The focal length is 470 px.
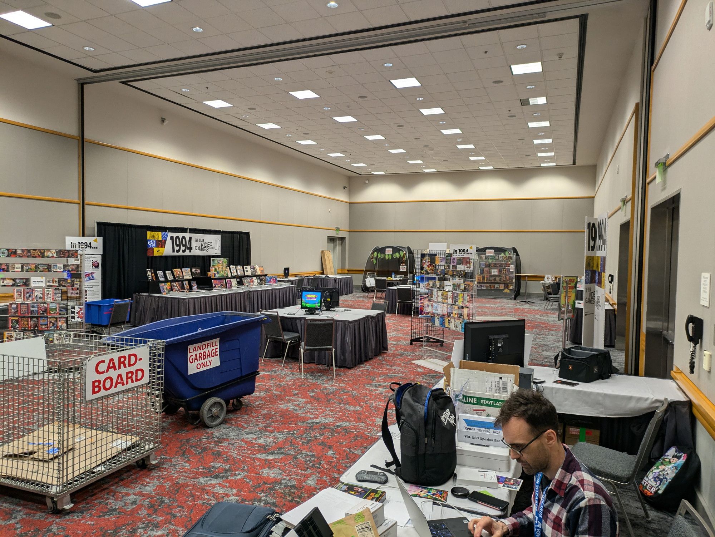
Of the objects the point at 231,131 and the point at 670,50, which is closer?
the point at 670,50

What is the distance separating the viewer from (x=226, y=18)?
648 cm

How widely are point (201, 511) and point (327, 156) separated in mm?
15067

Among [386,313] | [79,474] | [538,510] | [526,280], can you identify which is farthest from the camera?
[526,280]

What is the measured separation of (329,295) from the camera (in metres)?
8.09

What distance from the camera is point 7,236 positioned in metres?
8.27

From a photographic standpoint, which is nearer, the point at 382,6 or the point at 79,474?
the point at 79,474

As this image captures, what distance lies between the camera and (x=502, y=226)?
1925 cm

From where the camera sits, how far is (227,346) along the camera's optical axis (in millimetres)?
4672

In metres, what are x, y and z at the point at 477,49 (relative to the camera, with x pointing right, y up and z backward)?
(1.92, 3.49, -7.43)

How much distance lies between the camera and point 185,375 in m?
4.28

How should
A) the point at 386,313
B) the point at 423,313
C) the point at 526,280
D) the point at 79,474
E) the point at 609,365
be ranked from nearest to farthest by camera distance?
the point at 79,474
the point at 609,365
the point at 423,313
the point at 386,313
the point at 526,280

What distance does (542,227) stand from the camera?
1864 centimetres

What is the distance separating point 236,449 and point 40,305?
4719 millimetres

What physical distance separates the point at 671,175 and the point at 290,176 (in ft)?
47.0

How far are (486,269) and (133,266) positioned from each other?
12.9 metres

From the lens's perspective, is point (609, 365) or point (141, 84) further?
point (141, 84)

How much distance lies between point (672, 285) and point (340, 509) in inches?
165

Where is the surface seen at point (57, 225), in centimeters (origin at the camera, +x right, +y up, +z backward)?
(-586, 84, -908)

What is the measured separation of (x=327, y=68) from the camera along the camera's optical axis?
8.33 m

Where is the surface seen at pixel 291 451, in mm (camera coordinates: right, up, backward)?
(-574, -1578, -4023)

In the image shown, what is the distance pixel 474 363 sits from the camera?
9.95ft

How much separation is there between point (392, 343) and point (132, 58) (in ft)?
22.5
